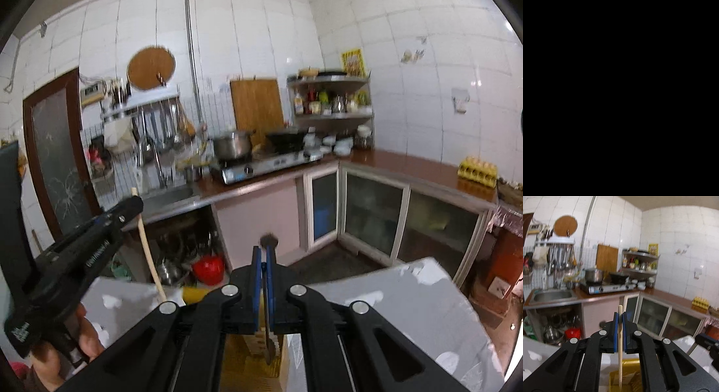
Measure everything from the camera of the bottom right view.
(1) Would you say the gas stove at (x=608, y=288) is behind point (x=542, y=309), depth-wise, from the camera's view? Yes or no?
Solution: yes
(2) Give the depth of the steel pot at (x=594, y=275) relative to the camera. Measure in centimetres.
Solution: I'd say 107.7 cm.
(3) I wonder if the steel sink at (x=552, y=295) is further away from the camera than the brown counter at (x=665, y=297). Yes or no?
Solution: no
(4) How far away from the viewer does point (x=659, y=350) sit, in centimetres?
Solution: It's about 6.2 cm away.
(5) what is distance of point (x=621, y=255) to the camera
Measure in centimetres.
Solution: Close to 174.4 cm.
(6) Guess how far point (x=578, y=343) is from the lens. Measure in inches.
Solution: Looks like 2.5 in.
